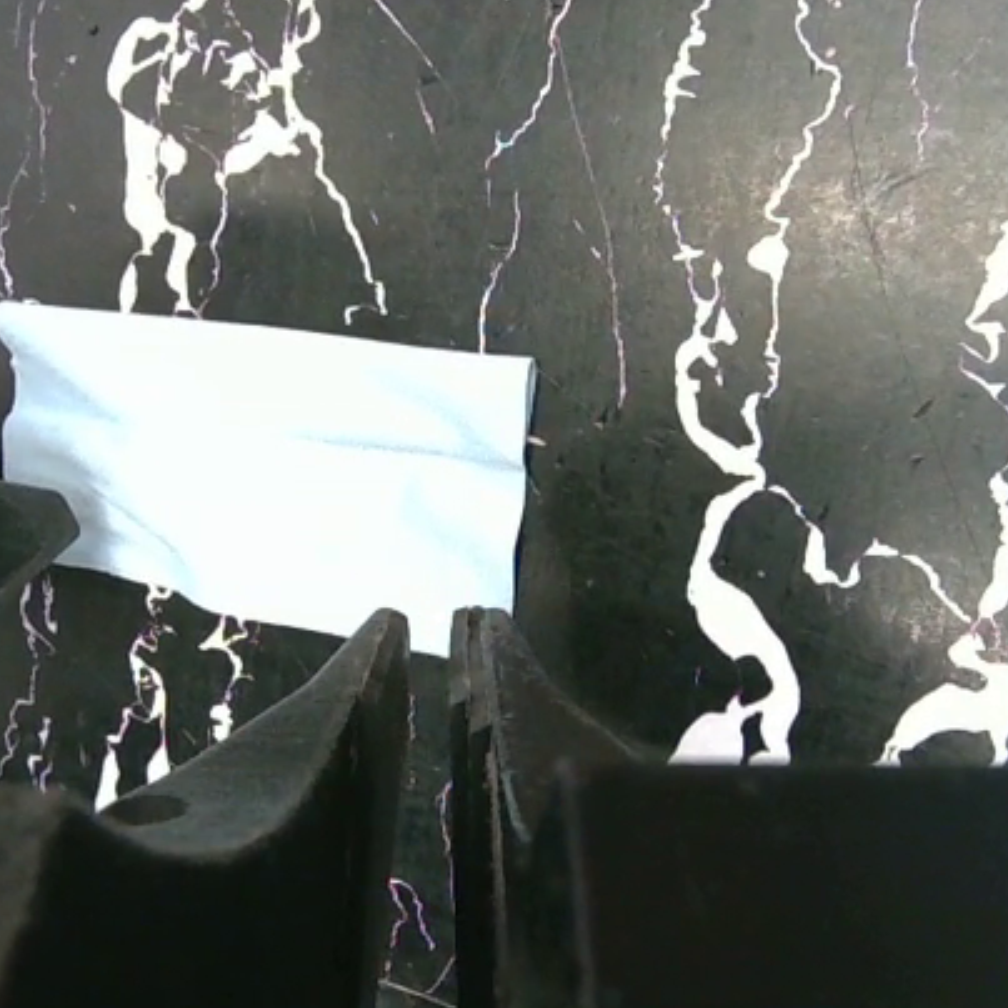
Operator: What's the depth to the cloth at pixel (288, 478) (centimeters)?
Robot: Looking through the camera, the cloth at pixel (288, 478) is about 22.3 centimetres away.
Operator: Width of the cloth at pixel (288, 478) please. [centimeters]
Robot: The estimated width of the cloth at pixel (288, 478) is 6.7 centimetres.
